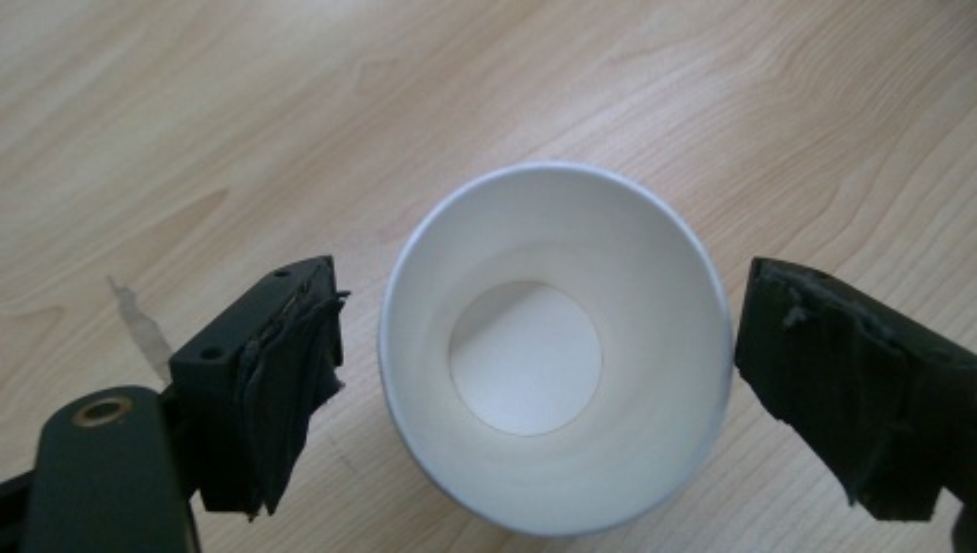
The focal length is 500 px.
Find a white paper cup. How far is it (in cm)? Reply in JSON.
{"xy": [558, 328], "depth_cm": 17.6}
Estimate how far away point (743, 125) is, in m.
0.20
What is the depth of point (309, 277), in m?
0.09
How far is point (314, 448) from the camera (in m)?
0.17
